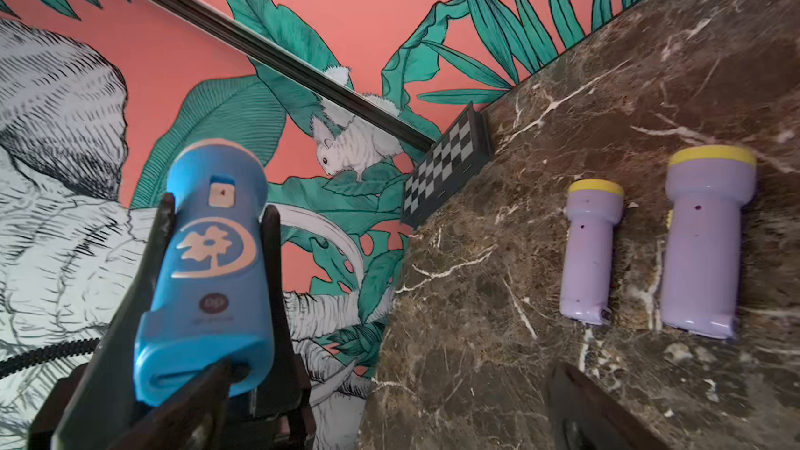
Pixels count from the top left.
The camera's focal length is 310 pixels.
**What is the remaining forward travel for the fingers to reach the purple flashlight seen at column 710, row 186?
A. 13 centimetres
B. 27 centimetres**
A

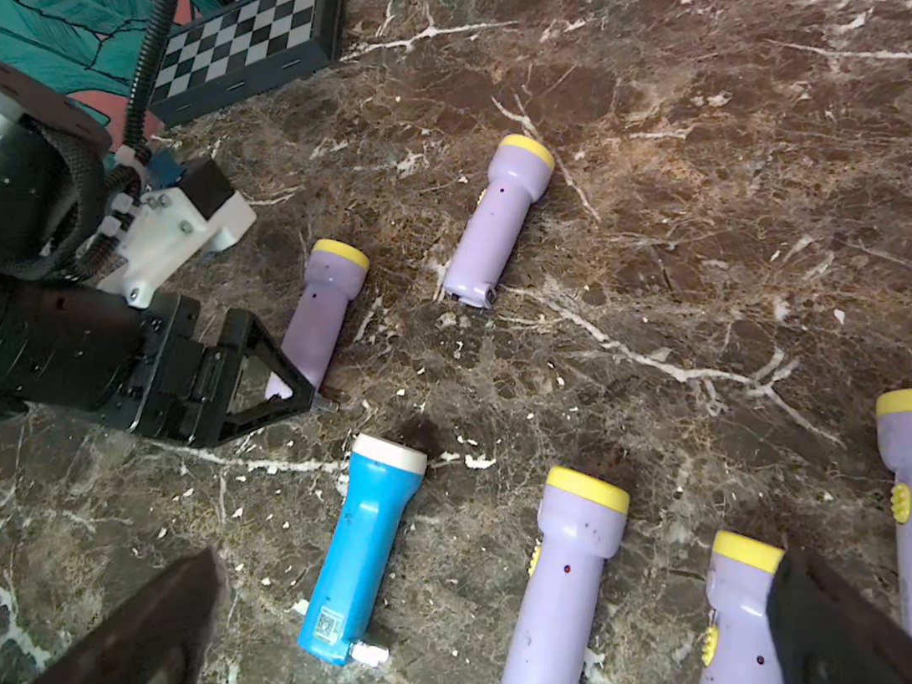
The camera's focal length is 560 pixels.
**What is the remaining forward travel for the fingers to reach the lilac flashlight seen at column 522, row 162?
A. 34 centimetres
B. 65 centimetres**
A

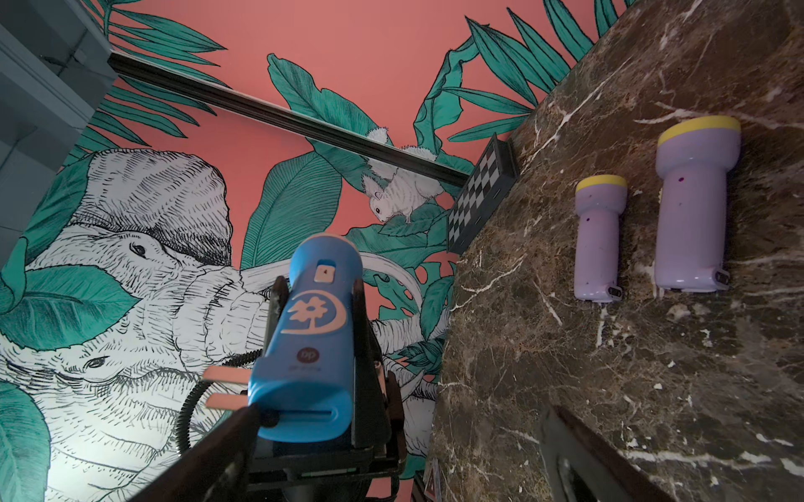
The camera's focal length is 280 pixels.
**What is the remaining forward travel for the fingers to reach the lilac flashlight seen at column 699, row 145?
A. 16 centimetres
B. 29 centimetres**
A

